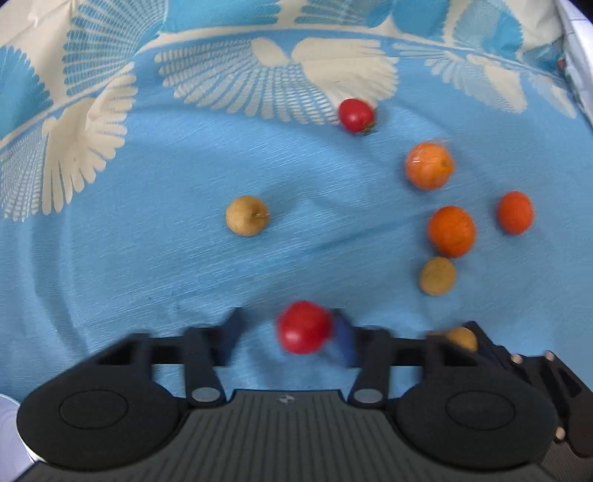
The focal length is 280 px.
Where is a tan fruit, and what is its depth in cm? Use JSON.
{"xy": [437, 276], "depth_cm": 15.8}
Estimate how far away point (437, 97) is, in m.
0.237
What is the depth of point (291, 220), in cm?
17.9
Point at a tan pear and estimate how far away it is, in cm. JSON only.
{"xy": [247, 220], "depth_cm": 16.1}
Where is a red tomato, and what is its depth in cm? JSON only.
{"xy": [304, 326], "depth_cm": 12.9}
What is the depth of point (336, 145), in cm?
20.1
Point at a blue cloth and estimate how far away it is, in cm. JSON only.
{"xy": [148, 259], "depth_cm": 16.8}
